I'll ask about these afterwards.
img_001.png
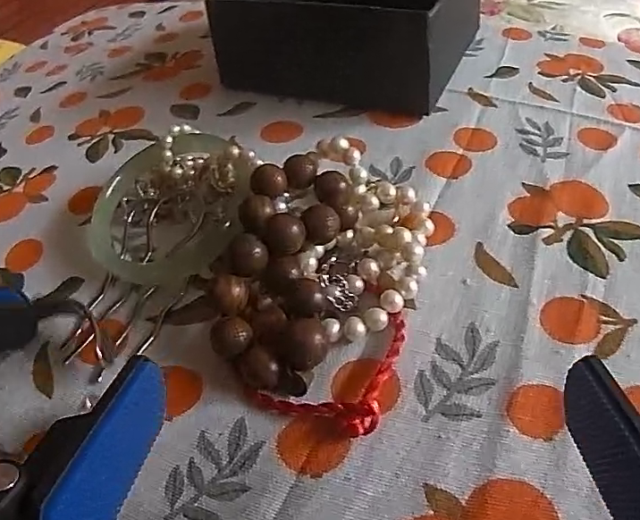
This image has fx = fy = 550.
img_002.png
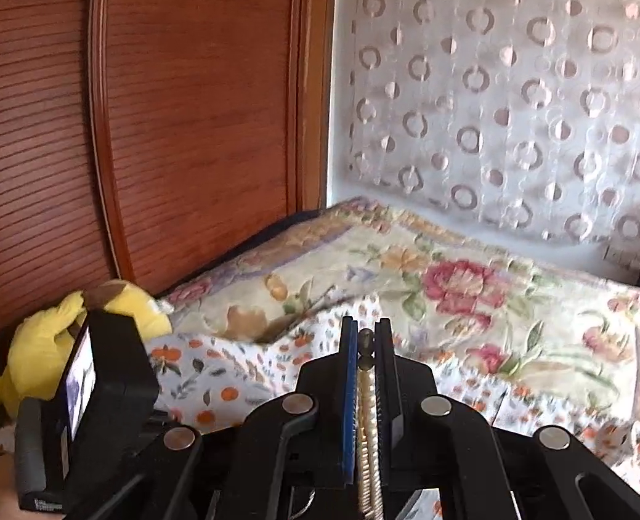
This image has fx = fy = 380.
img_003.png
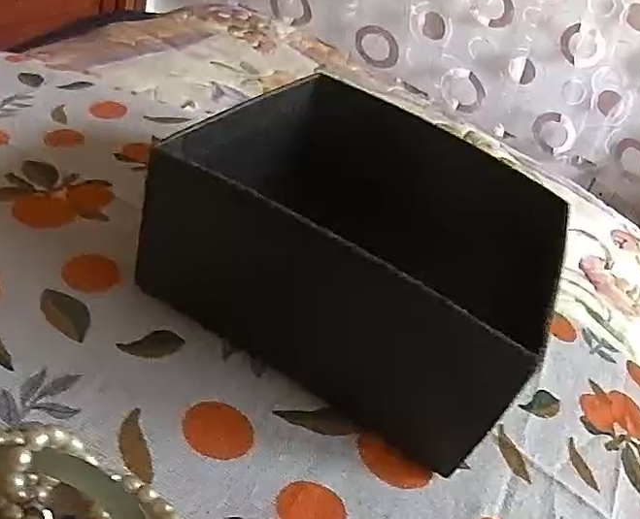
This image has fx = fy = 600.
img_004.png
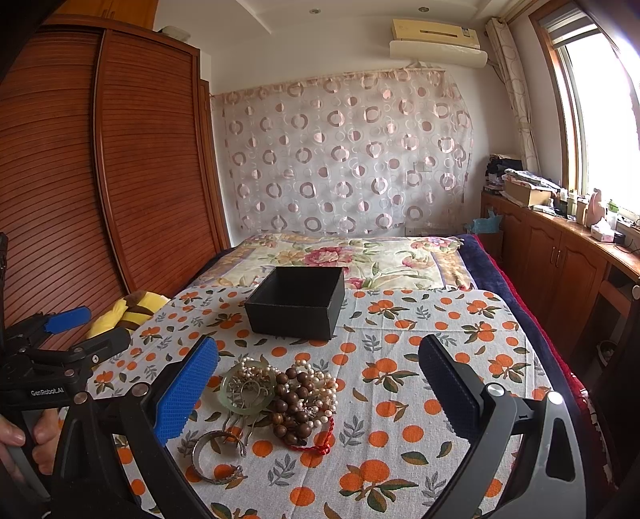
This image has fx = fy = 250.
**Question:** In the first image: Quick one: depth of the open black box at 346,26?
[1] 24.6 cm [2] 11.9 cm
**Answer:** 1

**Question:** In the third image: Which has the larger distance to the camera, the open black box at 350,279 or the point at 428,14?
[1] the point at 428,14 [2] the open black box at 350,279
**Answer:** 1

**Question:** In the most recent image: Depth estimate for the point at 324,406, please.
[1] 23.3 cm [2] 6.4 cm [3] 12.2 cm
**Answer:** 1

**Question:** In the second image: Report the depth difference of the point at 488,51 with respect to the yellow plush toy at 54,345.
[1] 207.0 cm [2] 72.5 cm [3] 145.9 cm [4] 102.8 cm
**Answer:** 4

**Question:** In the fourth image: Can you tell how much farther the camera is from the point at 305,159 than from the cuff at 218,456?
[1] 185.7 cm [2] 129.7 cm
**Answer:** 1

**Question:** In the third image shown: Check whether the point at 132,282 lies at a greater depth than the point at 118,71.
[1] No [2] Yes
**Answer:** 1

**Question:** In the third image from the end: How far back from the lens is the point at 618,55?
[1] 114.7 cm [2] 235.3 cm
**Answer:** 1

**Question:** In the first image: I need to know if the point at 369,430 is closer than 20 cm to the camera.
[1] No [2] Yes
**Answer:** 2

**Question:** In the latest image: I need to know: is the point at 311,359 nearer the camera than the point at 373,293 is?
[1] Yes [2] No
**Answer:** 1

